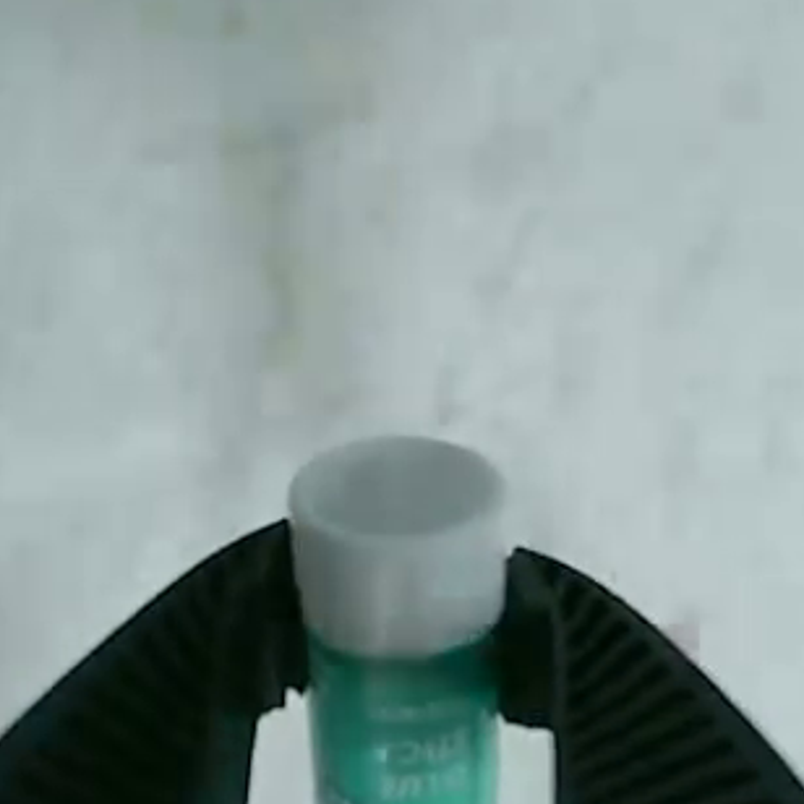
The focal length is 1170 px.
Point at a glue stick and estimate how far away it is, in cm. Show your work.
Pixel: (395, 518)
Edges: (315, 748), (494, 735)
Size in the image = sqrt((494 - 315)**2 + (748 - 735)**2) = 179 px
True size ~ 2.0 cm
Depth = focal length * true size / size in the image = 1170 * 2.0 / 179 = 13.1 cm
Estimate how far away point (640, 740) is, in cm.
10.5
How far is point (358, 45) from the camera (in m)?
0.208
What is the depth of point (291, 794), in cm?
22.9
